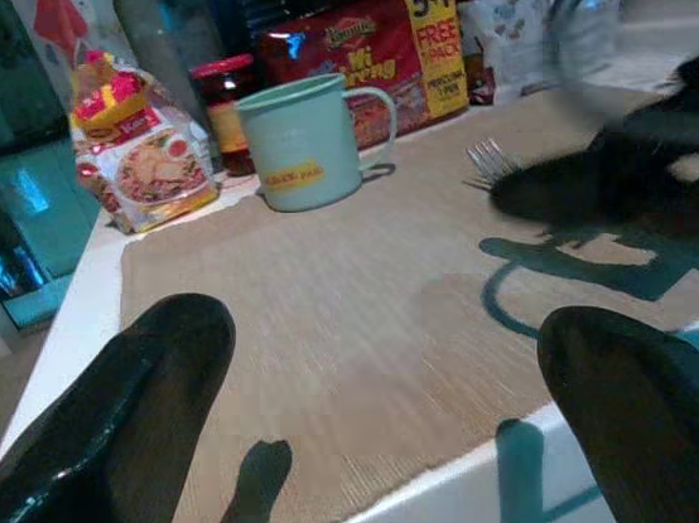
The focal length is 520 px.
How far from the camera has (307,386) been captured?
0.19 meters

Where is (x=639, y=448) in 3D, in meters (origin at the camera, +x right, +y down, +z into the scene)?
(0.041, 0.027, 0.073)

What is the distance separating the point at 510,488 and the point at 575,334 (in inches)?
3.02

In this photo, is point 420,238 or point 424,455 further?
point 420,238

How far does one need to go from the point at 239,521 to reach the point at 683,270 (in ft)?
0.59

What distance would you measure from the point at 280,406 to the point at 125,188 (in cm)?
30.7

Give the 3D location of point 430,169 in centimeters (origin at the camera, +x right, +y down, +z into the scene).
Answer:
(6.0, -6.7, 38.2)

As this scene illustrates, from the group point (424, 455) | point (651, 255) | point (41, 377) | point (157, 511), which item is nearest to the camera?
point (157, 511)

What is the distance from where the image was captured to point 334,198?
36.9 cm

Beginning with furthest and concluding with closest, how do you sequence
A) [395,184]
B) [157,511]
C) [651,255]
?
[395,184]
[651,255]
[157,511]

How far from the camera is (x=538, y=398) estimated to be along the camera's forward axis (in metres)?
0.15

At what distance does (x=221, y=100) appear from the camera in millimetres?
490

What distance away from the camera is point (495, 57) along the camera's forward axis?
0.49m

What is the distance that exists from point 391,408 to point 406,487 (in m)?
0.03

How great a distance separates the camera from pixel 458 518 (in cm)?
14.3

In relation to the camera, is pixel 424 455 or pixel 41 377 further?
pixel 41 377

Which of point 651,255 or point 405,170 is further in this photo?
point 405,170

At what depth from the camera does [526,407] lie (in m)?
0.15

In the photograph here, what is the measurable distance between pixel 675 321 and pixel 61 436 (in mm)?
179

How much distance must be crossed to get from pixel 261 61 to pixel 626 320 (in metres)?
0.45

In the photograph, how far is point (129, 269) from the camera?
360 millimetres

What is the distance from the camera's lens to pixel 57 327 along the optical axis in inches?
12.11

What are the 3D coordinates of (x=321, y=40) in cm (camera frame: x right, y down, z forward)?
(-2.4, -19.0, 44.9)
